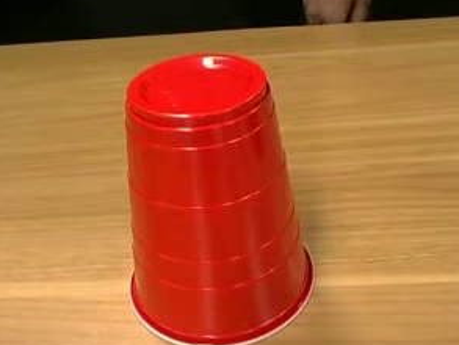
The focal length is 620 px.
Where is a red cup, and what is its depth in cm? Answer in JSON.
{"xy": [224, 268], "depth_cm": 26.8}
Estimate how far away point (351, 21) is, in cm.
67.2
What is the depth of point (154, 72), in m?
0.274
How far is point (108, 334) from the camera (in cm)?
29.4
